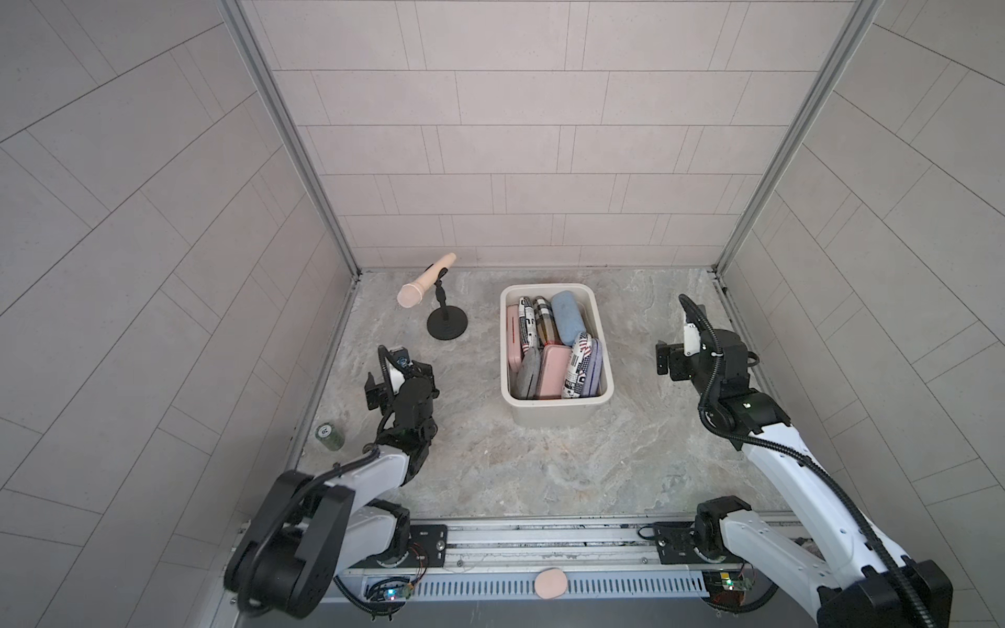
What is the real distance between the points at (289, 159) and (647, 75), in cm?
85.3
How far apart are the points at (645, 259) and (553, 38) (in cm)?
70.0
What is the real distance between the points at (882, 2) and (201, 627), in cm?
164.9
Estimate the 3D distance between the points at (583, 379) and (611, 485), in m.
0.238
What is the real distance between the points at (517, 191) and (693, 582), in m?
0.943
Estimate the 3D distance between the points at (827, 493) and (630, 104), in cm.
80.5
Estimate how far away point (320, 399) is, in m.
0.937
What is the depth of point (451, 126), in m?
0.915
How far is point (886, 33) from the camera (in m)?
0.688
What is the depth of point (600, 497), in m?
0.803
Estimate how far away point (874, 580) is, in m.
0.389
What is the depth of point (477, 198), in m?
1.068
